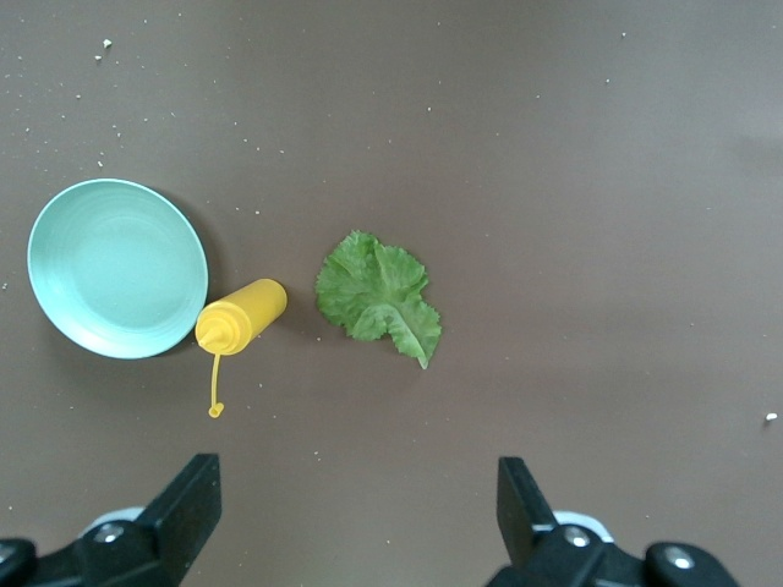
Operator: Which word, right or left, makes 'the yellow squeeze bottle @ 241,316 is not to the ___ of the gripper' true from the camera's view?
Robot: right
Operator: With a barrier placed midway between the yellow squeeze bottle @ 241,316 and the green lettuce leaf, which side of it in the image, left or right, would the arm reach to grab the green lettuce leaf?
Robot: right
